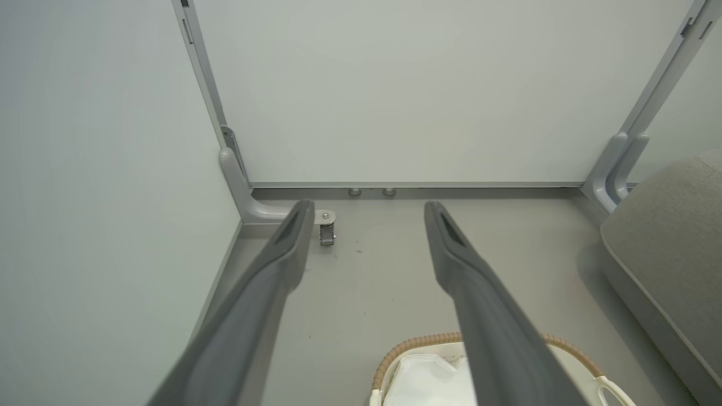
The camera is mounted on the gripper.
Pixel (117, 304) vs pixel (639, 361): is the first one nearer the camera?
yes
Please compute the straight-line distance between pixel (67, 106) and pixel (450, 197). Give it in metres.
0.792 meters
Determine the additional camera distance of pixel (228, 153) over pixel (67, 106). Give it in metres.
0.284 meters
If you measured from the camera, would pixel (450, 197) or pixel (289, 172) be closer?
pixel (289, 172)
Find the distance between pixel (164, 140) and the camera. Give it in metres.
0.352 meters
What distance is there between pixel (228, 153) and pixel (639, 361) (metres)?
0.852 meters
